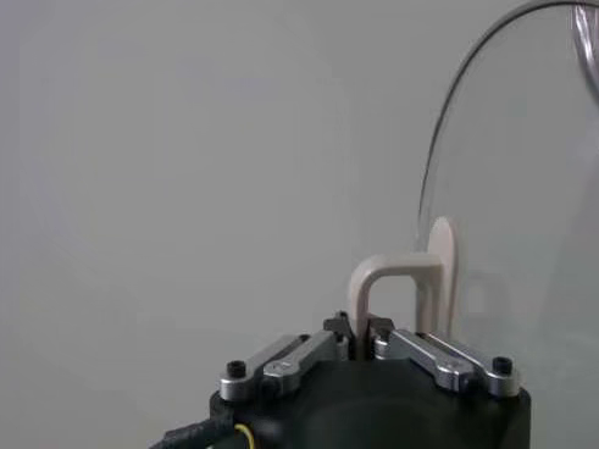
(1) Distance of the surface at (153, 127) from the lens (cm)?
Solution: About 69.5 cm from the camera.
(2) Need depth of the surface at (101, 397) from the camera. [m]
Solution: 0.844 m.
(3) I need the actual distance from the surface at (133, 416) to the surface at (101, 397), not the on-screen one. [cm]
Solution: Around 8.0 cm, point to point.
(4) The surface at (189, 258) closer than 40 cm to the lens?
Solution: nope
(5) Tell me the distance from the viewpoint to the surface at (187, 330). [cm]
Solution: Approximately 74.4 cm.
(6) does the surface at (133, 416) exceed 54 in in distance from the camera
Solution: nope
